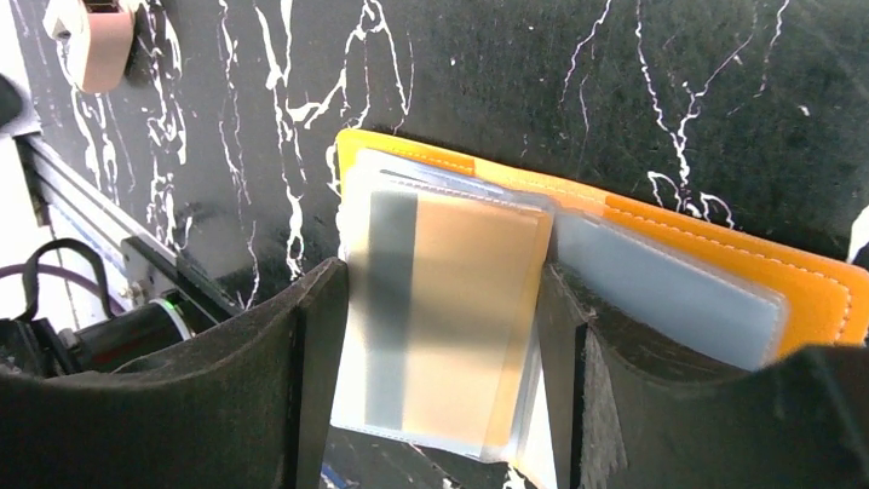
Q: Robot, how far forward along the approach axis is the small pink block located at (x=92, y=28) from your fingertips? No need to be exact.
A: 161 mm.
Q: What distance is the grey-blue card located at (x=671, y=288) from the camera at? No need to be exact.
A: 121 mm.
